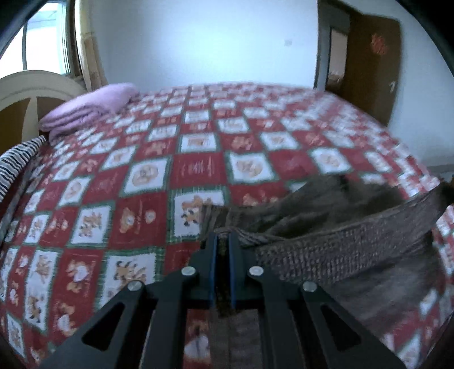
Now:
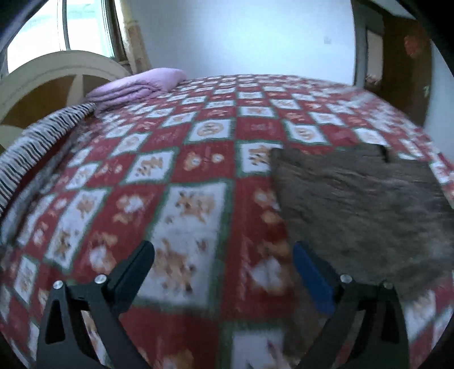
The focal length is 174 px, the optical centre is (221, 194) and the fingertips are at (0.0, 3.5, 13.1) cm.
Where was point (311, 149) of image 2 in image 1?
[254, 190]
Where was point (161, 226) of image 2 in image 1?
[105, 300]
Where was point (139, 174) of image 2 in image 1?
[82, 234]
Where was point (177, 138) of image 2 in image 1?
[114, 188]
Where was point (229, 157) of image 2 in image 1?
[161, 216]
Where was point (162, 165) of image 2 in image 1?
[101, 223]
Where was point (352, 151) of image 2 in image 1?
[303, 189]
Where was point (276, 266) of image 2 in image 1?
[206, 342]
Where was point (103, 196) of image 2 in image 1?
[55, 259]
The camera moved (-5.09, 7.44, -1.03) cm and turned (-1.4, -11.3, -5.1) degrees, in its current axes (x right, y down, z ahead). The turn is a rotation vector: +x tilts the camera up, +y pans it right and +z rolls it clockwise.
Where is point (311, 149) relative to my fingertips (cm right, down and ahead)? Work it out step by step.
In image 1: (254, 190)
Lens distortion: too large to triangulate
Depth by eye: about 26.2 cm
Right of the camera: about 15.2 cm
Down from the camera: about -7.5 cm
From the fingertips = (right, down, depth) - fingertips = (15.2, -7.5, 26.2) - (0.0, 3.5, 13.1) = (15.2, -11.0, 13.1) cm
Would the fingertips close on that exact spot? no
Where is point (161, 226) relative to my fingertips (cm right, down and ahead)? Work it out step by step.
In image 1: (105, 300)
Lens distortion: too large to triangulate
Depth by eye: about 18.1 cm
Right of the camera: about -6.6 cm
Down from the camera: about 3.6 cm
From the fingertips = (right, down, depth) - fingertips = (-6.6, 3.6, 18.1) - (0.0, 3.5, 13.1) = (-6.6, 0.1, 5.0) cm
Would the fingertips close on that exact spot? no
